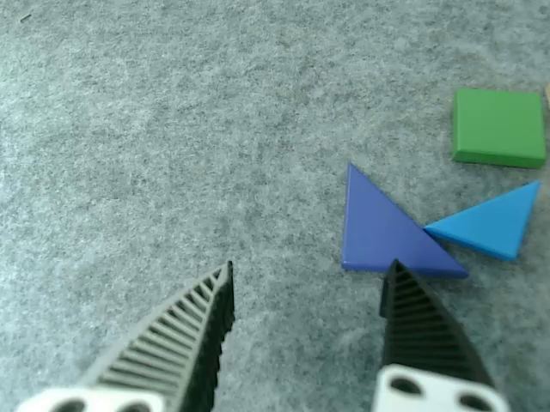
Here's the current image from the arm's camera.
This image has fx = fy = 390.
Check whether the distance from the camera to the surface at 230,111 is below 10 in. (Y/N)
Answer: Y
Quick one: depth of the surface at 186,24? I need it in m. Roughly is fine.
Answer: 0.21 m
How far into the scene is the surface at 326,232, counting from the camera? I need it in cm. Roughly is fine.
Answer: 15 cm
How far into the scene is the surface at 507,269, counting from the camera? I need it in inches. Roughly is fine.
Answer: 6 in
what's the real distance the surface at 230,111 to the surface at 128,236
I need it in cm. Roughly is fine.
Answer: 7 cm
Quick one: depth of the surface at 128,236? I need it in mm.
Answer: 172 mm
